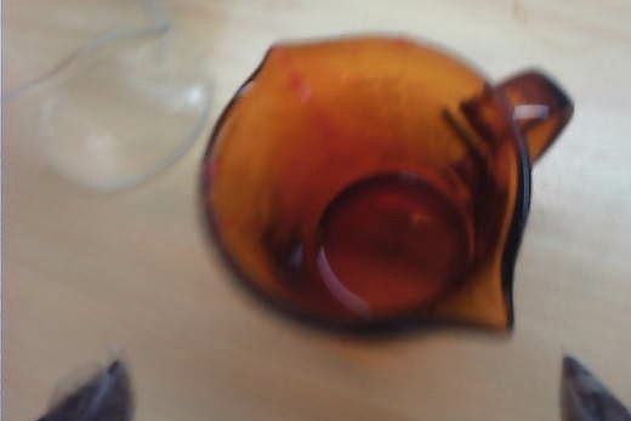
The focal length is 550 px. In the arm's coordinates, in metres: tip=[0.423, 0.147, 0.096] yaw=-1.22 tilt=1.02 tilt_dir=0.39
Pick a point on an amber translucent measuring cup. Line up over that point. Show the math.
Amber translucent measuring cup: at (408, 240)
Spot straight below the gripper: (375, 389)
Gap right in the image ≈ 0.009 m
Gap up in the image ≈ 0.038 m
Image right, in the arm's axes = (cos(yaw), sin(yaw)) = (cos(-1.22), sin(-1.22)) = (0.344, -0.939)
Image up, in the arm's axes = (-sin(yaw), cos(yaw)) = (0.939, 0.344)
Move = gap right × image right + gap up × image up = 0.009 × (0.344, -0.939) + 0.038 × (0.939, 0.344) = (0.039, 0.005) m
Target = tip + move = (0.423, 0.147) + (0.039, 0.005) = (0.462, 0.152) m
Distance to move = √(0.039² + 0.005²) = 0.039 m
Lined up before moving (within 0.02 m)? 0.039 ≥ 0.02, so no
